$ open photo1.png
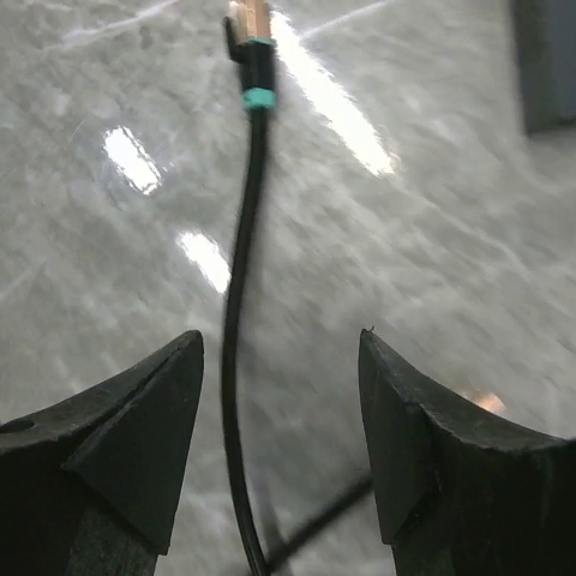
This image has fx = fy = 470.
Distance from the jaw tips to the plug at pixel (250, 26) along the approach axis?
About 8.9 centimeters
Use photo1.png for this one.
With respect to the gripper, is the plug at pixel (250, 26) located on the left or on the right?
Left
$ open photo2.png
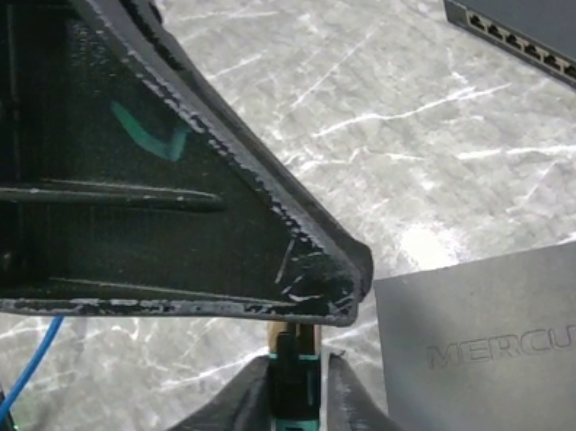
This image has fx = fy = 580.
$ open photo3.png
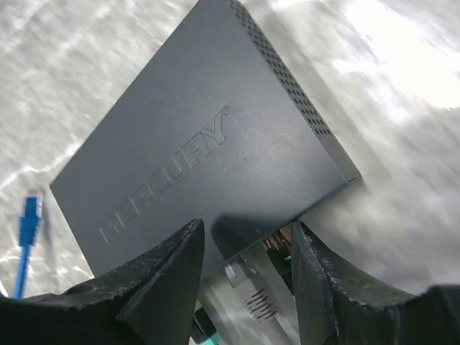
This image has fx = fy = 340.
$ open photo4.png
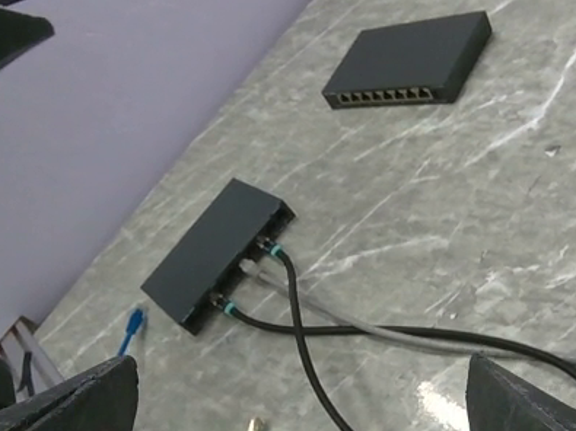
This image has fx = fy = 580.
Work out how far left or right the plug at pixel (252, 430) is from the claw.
4.7 centimeters to the left
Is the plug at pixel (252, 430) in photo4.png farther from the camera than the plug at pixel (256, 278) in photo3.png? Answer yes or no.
Yes
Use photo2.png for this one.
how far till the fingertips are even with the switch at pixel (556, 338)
About 8.6 centimeters
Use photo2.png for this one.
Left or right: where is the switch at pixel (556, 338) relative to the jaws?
Right
